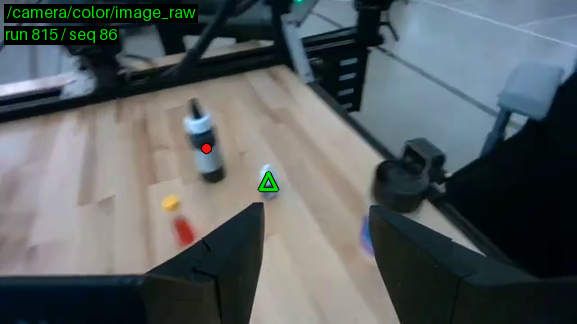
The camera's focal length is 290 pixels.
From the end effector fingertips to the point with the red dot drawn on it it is 27 cm.
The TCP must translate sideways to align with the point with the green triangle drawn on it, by 4 cm left.
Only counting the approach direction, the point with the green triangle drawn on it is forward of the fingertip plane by 23 cm.
